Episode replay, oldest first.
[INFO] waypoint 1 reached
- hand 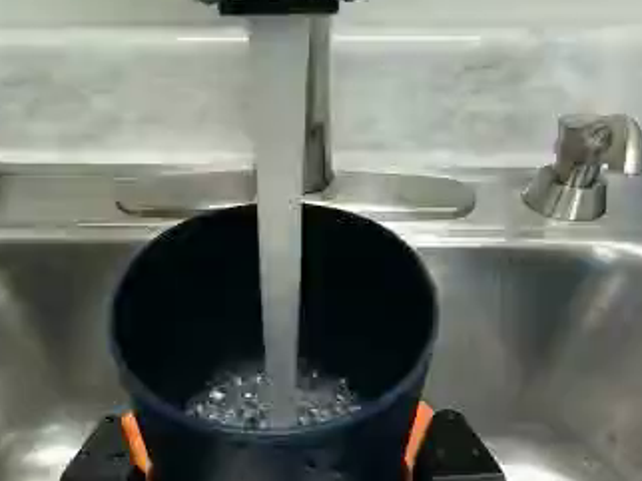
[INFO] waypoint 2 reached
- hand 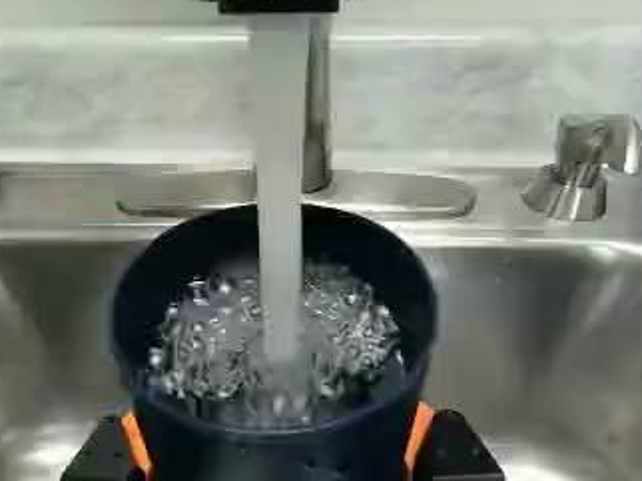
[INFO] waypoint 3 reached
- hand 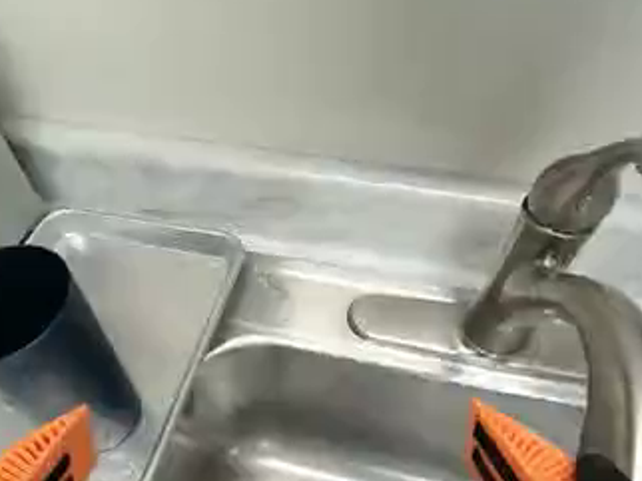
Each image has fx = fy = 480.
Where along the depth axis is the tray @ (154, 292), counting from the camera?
47.2 cm

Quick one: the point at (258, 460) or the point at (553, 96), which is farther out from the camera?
the point at (258, 460)

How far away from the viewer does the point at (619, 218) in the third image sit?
43.7 cm

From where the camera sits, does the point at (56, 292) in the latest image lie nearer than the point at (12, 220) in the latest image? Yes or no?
yes

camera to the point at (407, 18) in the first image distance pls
40.2 cm

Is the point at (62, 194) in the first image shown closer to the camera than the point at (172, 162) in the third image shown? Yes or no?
yes

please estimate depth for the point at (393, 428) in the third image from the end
9.5 cm

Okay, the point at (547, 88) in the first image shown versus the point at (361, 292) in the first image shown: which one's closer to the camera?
the point at (361, 292) in the first image shown

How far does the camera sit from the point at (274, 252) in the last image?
51.5 cm

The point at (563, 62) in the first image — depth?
39.6 cm

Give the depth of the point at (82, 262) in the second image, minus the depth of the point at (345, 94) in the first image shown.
-7.4 cm

